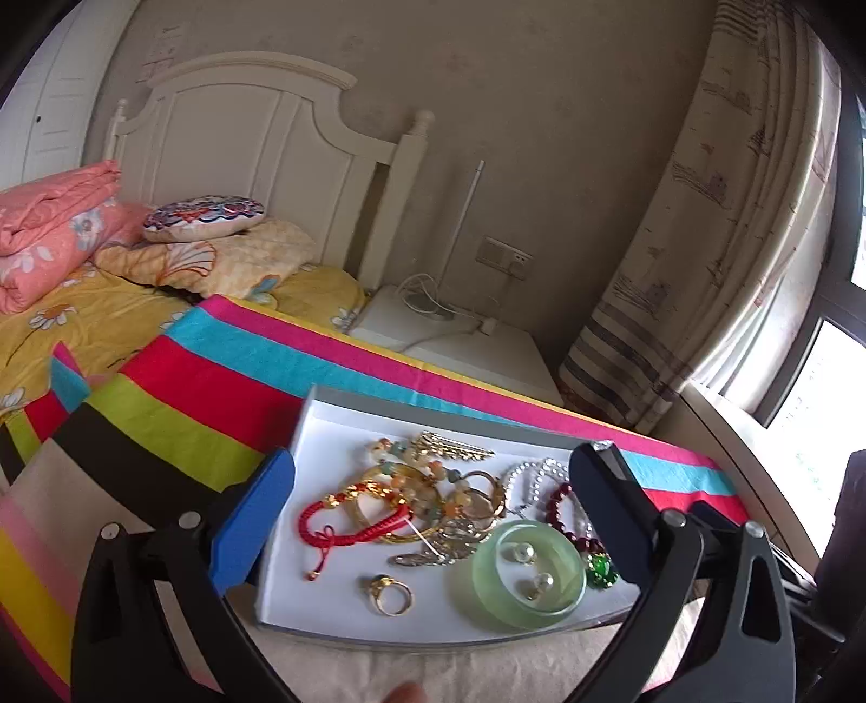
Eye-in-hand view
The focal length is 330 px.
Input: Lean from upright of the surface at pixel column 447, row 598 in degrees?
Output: Roughly 89 degrees
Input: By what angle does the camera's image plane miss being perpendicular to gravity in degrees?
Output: Roughly 63 degrees
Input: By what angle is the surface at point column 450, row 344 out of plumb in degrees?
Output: Roughly 85 degrees
